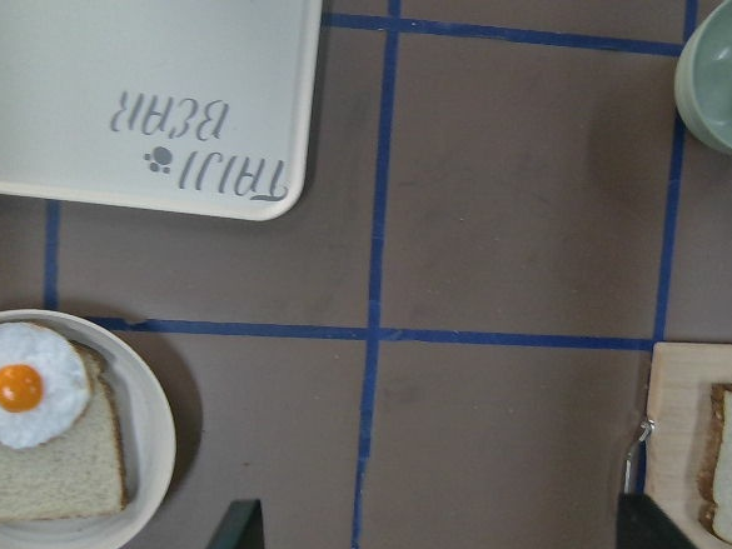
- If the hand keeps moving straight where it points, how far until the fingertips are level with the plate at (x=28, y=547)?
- 10.7 in
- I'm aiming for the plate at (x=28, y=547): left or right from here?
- left
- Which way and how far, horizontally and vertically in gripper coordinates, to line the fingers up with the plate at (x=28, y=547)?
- left by 11.6 in, down by 6.2 in
